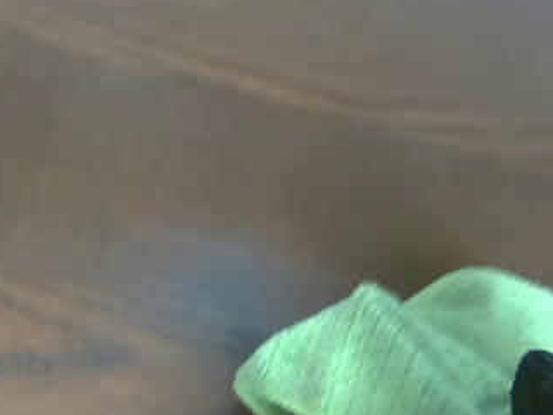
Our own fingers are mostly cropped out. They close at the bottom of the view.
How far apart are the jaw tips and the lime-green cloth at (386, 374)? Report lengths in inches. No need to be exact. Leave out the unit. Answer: 5
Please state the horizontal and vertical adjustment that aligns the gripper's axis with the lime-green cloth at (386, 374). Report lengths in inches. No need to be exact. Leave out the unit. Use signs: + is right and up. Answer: [2, -3]
